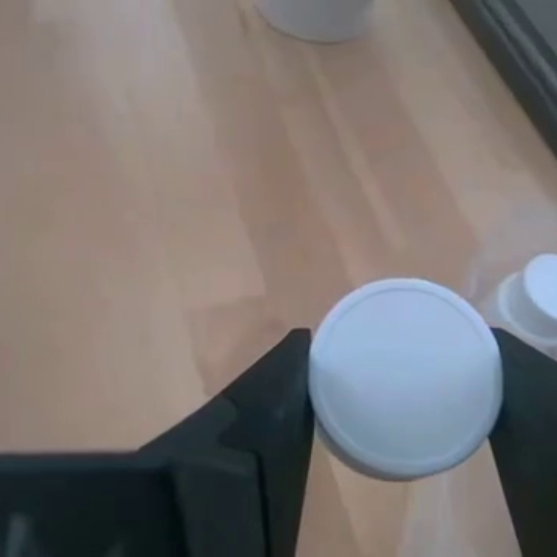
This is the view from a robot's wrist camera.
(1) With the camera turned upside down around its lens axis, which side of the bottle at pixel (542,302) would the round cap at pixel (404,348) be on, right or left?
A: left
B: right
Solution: B
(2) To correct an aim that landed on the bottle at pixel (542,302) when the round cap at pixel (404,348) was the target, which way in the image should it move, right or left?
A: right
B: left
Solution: B
